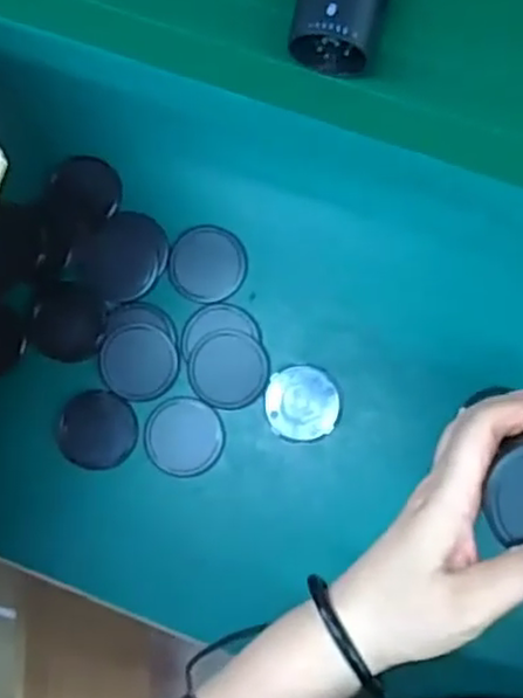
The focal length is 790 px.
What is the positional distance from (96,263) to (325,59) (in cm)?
20.5

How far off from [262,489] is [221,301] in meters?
0.126

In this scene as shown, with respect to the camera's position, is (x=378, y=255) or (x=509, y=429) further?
(x=378, y=255)

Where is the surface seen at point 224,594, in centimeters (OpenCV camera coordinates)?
(-2.3, 15.5, 50.0)

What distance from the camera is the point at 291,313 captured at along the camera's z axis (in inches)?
20.50

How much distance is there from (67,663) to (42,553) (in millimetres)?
463

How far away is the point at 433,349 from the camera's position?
52.0 centimetres

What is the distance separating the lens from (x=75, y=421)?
523 millimetres

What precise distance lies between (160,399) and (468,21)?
32.4cm

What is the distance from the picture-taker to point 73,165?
1.763 feet

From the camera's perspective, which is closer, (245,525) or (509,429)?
(509,429)

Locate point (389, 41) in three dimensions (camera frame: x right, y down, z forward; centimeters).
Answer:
(8.9, -21.4, 54.7)

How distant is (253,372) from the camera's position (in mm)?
517

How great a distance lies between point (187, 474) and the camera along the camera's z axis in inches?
20.24

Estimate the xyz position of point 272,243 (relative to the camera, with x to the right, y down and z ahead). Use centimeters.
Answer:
(0.7, -7.0, 52.5)

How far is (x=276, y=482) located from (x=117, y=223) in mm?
204

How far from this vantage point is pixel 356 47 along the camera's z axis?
1.630 ft

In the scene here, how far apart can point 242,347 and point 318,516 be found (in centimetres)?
11.9

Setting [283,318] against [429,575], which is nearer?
[429,575]

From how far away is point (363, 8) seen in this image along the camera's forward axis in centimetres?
49.6

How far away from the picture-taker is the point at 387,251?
1.690 ft
